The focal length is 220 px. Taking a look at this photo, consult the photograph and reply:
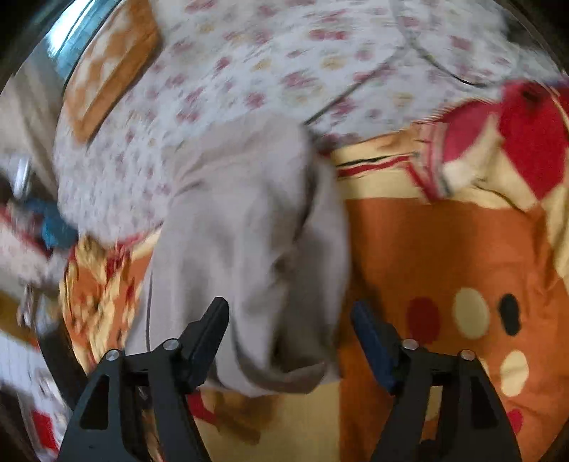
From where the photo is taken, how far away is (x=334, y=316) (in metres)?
0.15

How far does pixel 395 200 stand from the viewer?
192 millimetres

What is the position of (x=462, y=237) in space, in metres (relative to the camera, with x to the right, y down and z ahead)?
(0.144, -0.004, 0.139)

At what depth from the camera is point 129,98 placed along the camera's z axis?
0.917ft

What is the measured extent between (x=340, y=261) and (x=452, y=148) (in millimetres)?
164

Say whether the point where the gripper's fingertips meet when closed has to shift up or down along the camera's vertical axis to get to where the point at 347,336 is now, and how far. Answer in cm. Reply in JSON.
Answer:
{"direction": "down", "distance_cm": 2.9}

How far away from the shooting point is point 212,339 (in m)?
0.09

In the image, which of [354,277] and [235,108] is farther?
[235,108]

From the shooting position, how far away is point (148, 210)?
410 millimetres

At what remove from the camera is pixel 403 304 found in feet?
0.44

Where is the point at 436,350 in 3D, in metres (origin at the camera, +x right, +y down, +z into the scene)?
(0.097, 0.070, 0.106)

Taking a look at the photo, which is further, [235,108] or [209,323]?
[235,108]

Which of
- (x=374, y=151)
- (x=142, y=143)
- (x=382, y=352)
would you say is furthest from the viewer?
(x=142, y=143)

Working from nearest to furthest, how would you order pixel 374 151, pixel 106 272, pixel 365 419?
pixel 365 419 < pixel 374 151 < pixel 106 272

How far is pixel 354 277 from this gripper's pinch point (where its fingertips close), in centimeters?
6.2

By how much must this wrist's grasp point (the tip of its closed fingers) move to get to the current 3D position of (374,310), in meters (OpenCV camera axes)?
(0.060, 0.011, 0.012)

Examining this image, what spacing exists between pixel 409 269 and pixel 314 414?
12.9cm

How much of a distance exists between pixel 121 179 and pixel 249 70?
0.39 metres

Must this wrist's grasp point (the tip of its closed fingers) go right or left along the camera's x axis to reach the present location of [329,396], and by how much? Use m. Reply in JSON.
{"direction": "right", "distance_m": 0.027}

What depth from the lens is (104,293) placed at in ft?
1.43

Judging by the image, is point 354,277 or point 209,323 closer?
point 209,323

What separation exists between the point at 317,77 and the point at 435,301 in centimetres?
27.7

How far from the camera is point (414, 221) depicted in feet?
0.56

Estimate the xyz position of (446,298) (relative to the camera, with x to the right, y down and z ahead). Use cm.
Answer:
(11.2, 4.0, 12.3)

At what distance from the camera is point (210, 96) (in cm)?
26.9

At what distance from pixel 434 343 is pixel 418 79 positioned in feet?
0.95

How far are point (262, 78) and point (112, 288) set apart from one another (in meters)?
0.55
